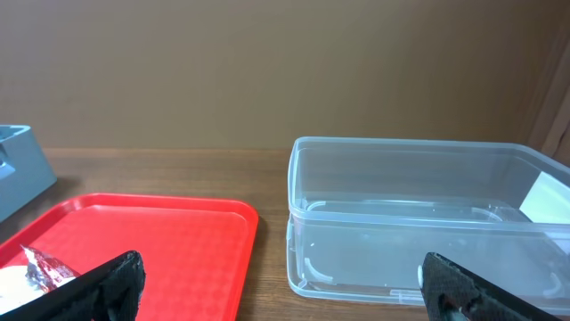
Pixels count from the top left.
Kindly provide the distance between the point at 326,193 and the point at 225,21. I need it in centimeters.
About 35.2 cm.
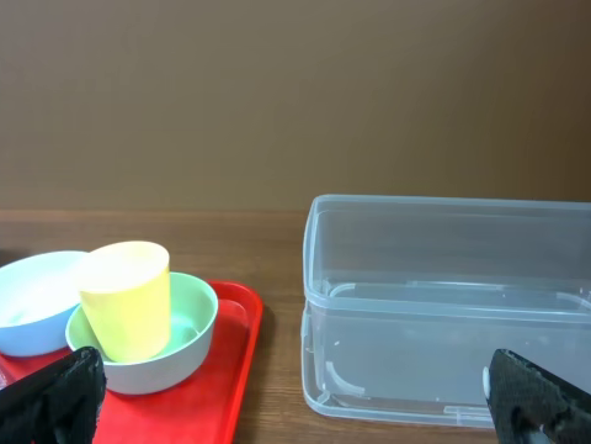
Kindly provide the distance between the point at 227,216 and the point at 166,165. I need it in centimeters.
About 11.9 cm.
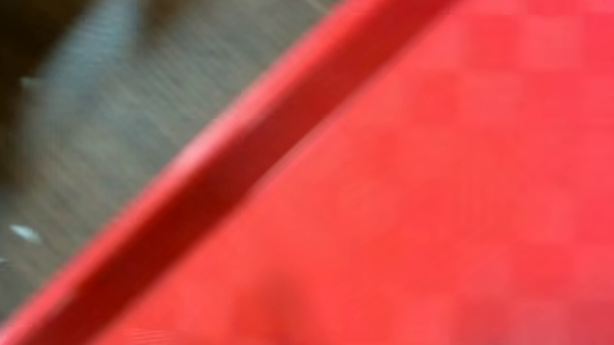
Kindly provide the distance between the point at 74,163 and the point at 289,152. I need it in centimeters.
About 5.4 cm.
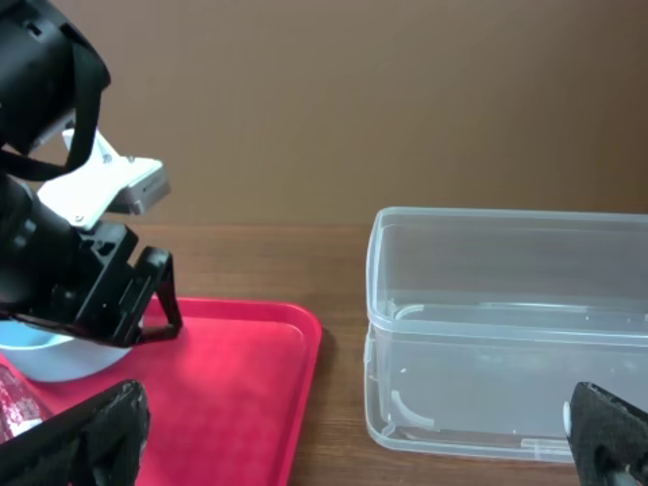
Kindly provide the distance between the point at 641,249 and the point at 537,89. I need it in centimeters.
About 23.4 cm.
